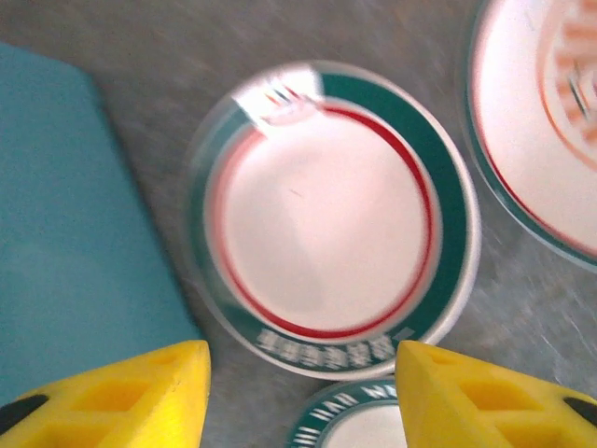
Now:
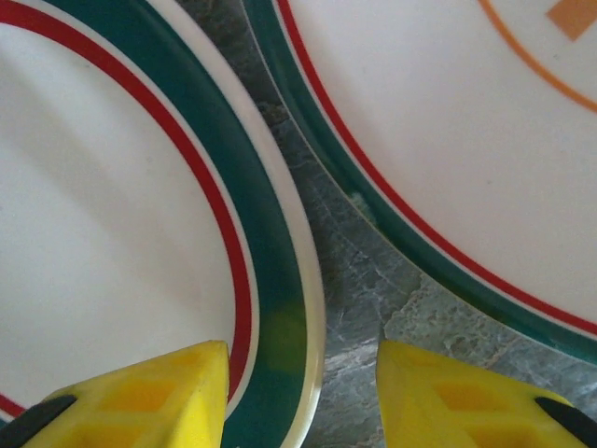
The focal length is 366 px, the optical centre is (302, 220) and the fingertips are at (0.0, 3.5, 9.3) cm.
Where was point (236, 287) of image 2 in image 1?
[427, 253]
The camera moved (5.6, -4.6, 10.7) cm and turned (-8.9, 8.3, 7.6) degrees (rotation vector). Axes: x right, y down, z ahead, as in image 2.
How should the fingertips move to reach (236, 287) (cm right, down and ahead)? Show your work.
Same point in image 1: (427, 253)
Lens distortion: small
Without the rotation = (427, 253) rotated by (8.9, -8.3, -7.6) degrees = (370, 183)
Parallax in x = 370 - 236 = 134 px
Pixels from centre = 370 - 302 = 68 px
Depth = (focal length * move right - pixels from centre * move ahead) / parallax = (366 * 5.6 - 68 * 10.7) / 134 = (2049.6 - 727.6) / 134 = 1322 / 134 = 9.9 cm
Right of the camera = (x - centre x) * depth / focal length = (236 - 302) * 9.9 / 366 = -1.8 cm
Down from the camera = (y - centre y) * depth / focal length = (287 - 220) * 9.9 / 366 = 1.8 cm
From the fingertips = (right, down, depth) - fingertips = (-1.8, 1.8, 9.9) - (0.0, 3.5, 9.3) = (-1.8, -1.7, 0.6) cm
Is that point where the fingertips would close? maybe
